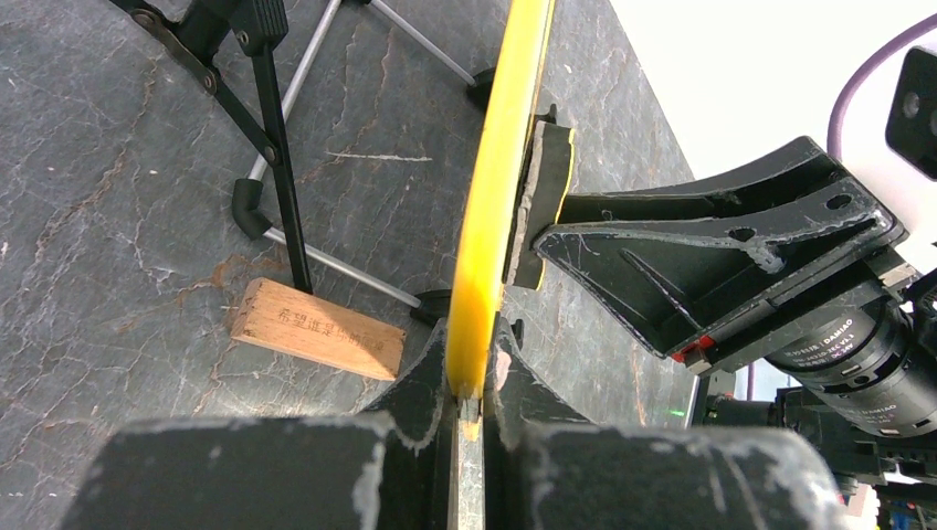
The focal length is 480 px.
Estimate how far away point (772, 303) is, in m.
0.187
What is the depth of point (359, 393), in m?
0.229
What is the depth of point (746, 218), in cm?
18.7
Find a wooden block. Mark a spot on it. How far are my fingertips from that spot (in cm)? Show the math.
Where the fingertips would meet: at (469, 326), depth ≈ 14.9 cm
Wooden block: at (291, 322), depth ≈ 19.5 cm
Forward = object depth − fingertip depth = 19.5 − 14.9 = 4.6 cm
Right of the fingertips ≈ -7.4 cm
Down from the fingertips ≈ 0.5 cm
Total distance = √(forward² + right² + down²) = √(4.6² + (-7.4)² + 0.5²) = 8.7 cm
